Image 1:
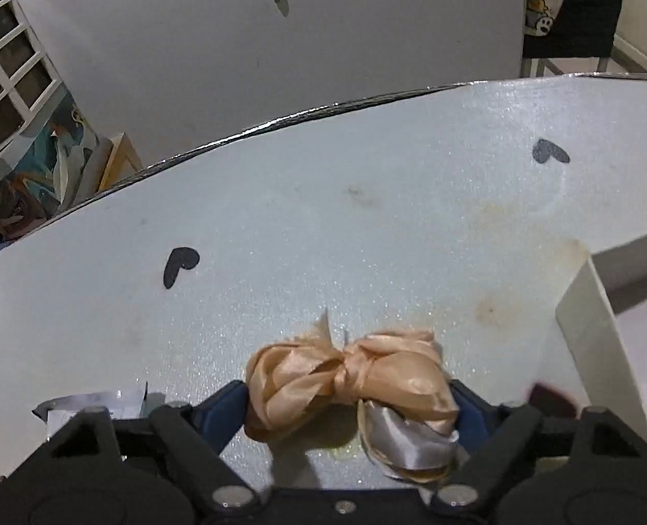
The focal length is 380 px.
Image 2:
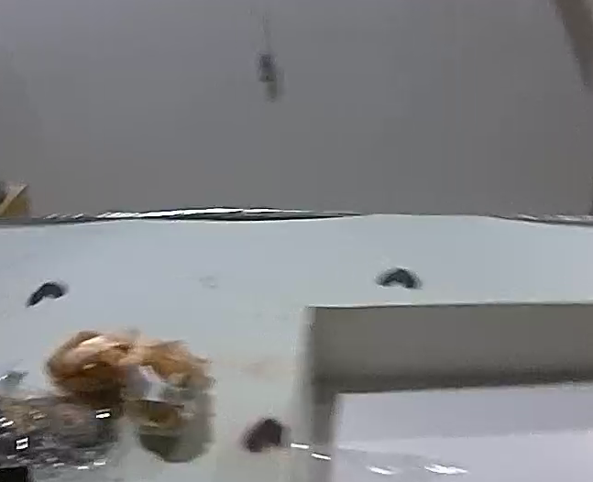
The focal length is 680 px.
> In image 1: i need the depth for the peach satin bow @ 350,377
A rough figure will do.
About 13 cm.
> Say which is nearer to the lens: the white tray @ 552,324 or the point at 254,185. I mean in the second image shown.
The white tray @ 552,324, by the look of it.
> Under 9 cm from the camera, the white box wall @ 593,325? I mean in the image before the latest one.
No.
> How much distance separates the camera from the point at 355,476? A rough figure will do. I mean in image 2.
The camera is 32 cm from the point at 355,476.
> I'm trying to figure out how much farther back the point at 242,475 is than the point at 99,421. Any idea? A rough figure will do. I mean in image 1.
8 cm, approximately.
